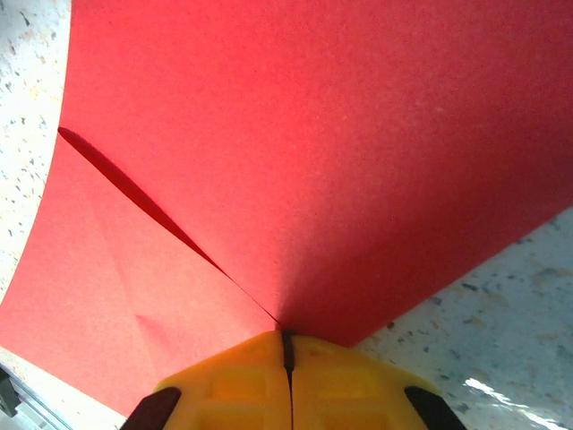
real distance point (218, 299) to point (365, 295):
43 millimetres
point (151, 359) z distance from camera:
134 millimetres
point (313, 262) z-depth:
74 millimetres
point-to-point distance point (486, 416)–point (318, 301):
41 millimetres
distant one of point (365, 295), point (218, 299):
Point (218, 299)
point (184, 205) to point (151, 359) dist:
80 millimetres
point (486, 416) camera distance:
71 millimetres
